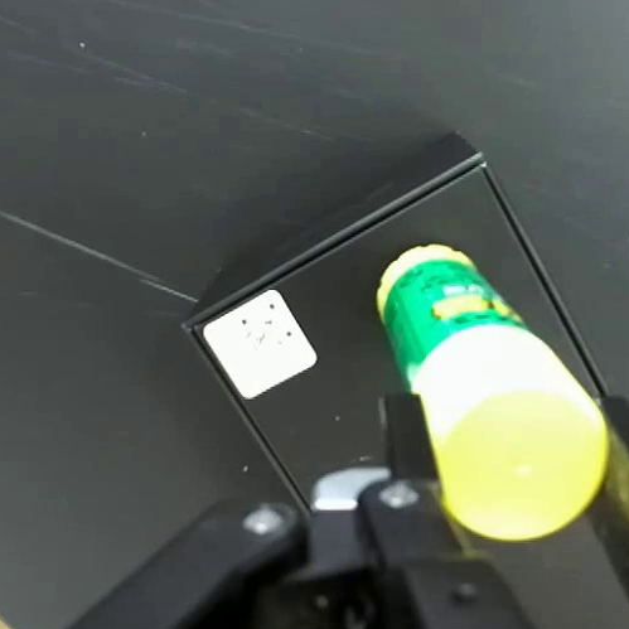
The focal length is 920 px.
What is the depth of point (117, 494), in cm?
38.1
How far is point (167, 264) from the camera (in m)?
0.350
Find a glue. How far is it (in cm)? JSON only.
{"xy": [511, 411], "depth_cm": 15.6}
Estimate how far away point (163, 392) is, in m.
0.366
